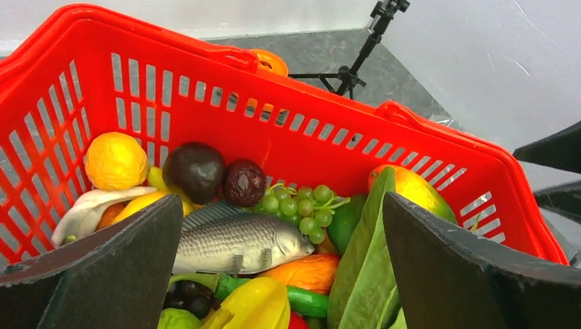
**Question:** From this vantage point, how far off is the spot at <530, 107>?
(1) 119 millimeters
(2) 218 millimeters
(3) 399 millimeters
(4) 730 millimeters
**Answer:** 4

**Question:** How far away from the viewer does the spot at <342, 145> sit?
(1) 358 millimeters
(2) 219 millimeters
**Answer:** 1

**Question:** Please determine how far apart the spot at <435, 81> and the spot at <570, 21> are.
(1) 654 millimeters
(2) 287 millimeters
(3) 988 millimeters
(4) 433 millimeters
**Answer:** 2

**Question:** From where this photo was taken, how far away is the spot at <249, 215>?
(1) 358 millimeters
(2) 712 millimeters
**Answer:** 1

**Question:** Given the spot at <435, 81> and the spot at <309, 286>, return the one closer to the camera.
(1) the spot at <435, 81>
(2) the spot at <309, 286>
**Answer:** 2

